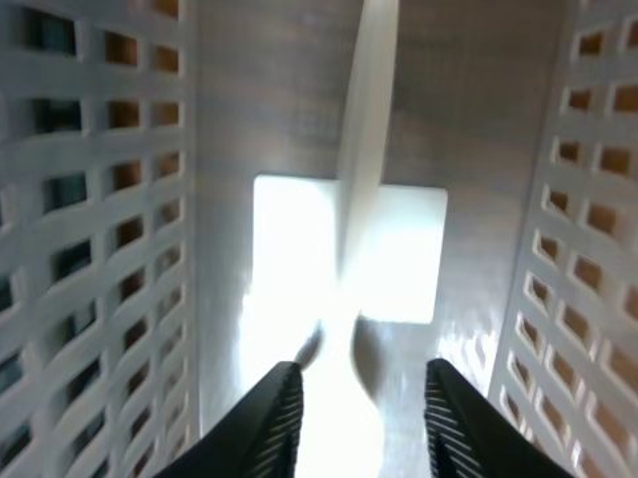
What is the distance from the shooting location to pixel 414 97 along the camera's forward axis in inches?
4.84

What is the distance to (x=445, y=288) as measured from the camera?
13.9 centimetres

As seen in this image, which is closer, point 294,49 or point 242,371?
point 294,49

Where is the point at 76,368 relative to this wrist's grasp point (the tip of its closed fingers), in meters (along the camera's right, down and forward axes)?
(-0.059, -0.007, 0.001)

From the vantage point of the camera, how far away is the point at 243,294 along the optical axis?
13.9cm

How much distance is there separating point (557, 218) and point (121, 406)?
0.416 ft

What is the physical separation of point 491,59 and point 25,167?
0.372 ft

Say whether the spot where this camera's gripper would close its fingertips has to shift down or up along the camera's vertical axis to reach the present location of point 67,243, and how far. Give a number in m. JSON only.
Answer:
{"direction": "up", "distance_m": 0.033}

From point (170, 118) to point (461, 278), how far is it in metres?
0.10

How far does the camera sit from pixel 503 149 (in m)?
0.13

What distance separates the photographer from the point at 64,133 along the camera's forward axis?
0.08 meters

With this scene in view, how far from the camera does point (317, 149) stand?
0.423 ft

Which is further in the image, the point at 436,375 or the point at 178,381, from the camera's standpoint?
the point at 178,381

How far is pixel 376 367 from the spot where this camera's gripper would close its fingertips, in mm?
57

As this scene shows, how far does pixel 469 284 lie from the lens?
13.8cm

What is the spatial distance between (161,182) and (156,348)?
0.05 metres

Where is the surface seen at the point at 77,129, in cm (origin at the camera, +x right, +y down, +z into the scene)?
(-4.6, -2.1, 8.7)

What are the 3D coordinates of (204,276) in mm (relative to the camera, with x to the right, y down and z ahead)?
(-36, 12, 139)

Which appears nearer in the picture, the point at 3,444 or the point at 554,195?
the point at 3,444

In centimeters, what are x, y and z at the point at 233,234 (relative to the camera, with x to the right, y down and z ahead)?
(-2.6, -0.1, 13.4)

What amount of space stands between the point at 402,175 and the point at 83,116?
0.08 metres

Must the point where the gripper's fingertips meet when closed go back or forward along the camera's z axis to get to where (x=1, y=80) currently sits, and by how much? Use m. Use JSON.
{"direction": "back", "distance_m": 0.026}

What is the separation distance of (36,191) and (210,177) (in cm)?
5.7

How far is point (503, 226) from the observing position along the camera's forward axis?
133 millimetres

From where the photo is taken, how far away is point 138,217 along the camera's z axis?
0.367 ft

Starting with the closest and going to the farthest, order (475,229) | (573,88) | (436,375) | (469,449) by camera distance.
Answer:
(469,449)
(436,375)
(573,88)
(475,229)

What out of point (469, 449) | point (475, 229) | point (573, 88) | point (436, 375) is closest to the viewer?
point (469, 449)
